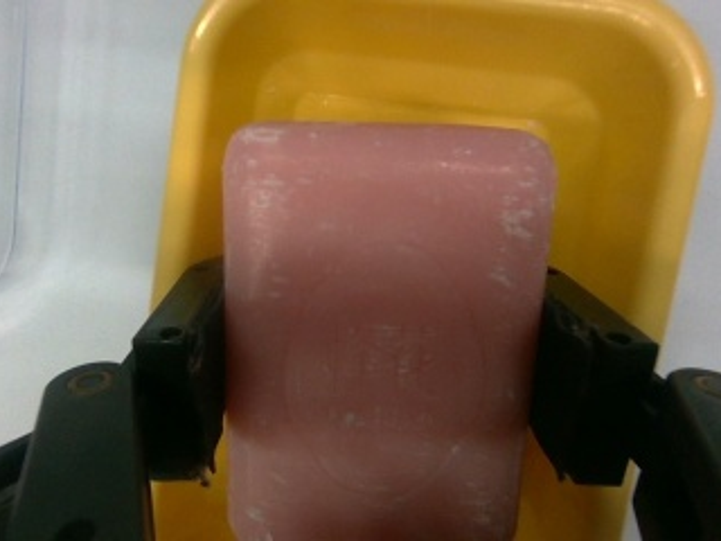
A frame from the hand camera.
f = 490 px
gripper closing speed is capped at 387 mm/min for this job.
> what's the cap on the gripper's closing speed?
the gripper's closing speed is capped at 387 mm/min.
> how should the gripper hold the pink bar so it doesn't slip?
firmly and evenly by its sides
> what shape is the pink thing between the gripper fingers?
a rounded rectangular block
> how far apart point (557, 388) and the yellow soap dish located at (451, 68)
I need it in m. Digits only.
0.068
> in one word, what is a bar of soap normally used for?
washing
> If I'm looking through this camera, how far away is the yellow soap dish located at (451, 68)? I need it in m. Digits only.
0.104
